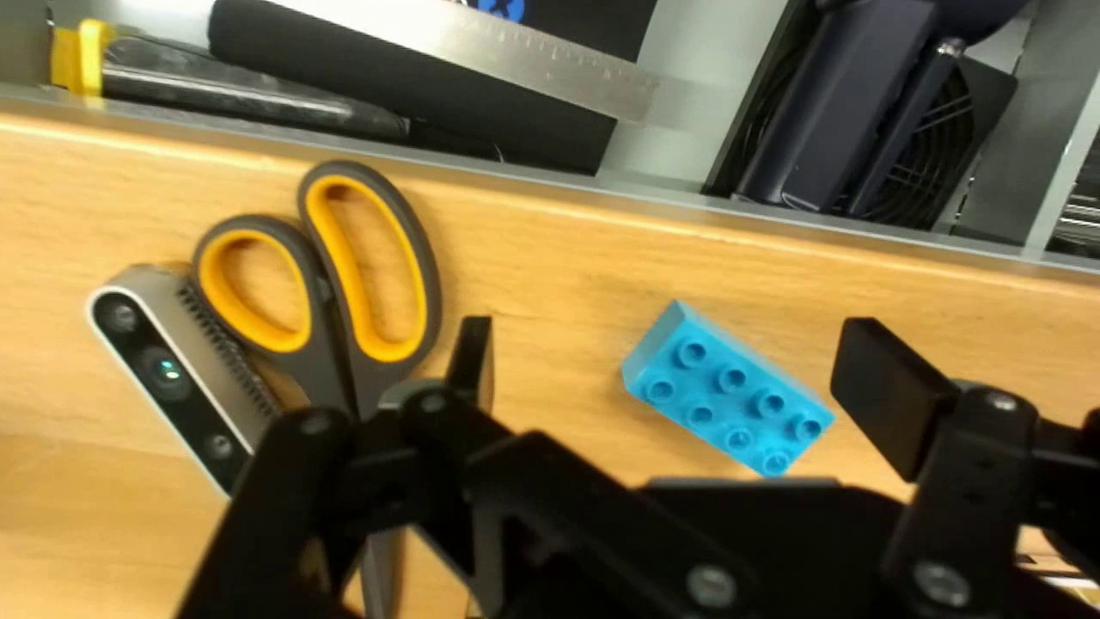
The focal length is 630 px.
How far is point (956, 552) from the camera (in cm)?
7.2
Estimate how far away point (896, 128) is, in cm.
30.7
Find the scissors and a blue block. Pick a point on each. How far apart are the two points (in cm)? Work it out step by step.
Scissors: pixel (377, 370), depth ≈ 21.8 cm
Blue block: pixel (725, 391), depth ≈ 21.1 cm
Gap in the image plane ≈ 11.9 cm
Depth gap = 21.8 − 21.1 = 0.7 cm
Straight-line distance = √(gap in the image plane² + depth gap²) = √(11.9² + 0.7²) = 11.9 cm
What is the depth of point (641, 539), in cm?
7.3
